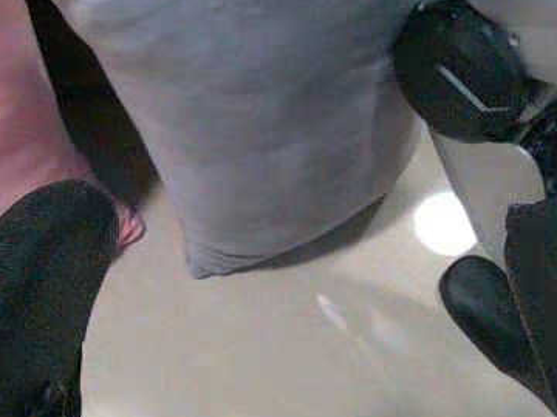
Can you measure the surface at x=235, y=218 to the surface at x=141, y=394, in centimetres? About 19.5 cm
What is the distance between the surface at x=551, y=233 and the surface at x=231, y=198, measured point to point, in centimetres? About 38.0 cm
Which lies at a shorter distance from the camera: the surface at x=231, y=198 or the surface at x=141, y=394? The surface at x=231, y=198
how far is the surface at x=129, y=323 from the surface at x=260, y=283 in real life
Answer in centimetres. About 12.9 cm
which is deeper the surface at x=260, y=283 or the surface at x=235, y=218 The surface at x=260, y=283
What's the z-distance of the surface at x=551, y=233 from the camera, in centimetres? About 9.2 cm
